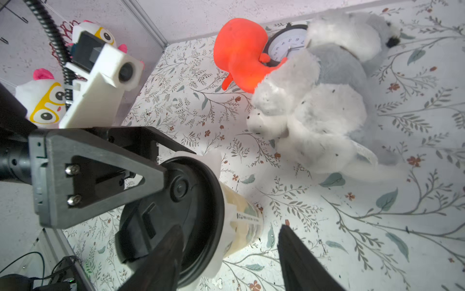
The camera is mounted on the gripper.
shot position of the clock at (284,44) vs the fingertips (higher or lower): higher
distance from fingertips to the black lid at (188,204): 0.04 m
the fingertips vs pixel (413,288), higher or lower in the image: higher
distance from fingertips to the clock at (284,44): 0.38 m
